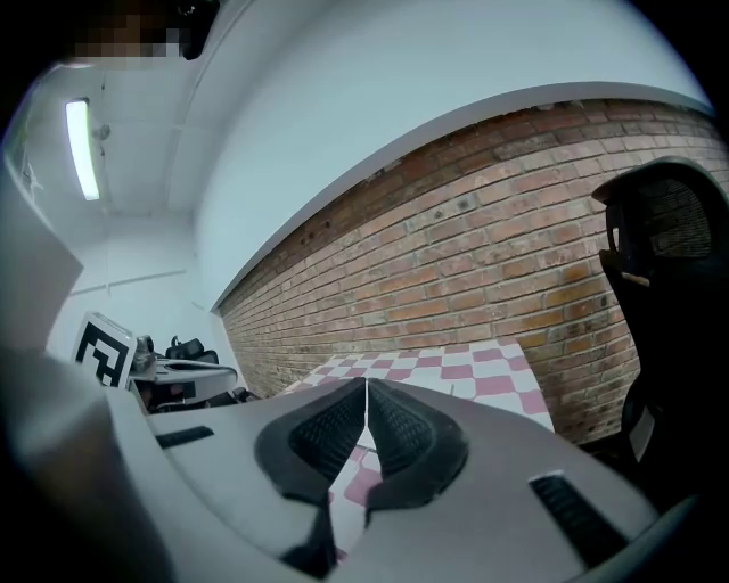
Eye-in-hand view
<question>Do you see a red-brick wall anywhere? Reply YES or NO.</question>
<answer>YES</answer>
<question>Depth estimate for point (346, 408), please. (Unit: millimeters)</question>
<answer>82 millimeters</answer>
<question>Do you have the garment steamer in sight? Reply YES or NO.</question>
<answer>NO</answer>
<question>Is point (416, 410) or is point (383, 333) the farther one from the camera?</question>
<answer>point (383, 333)</answer>
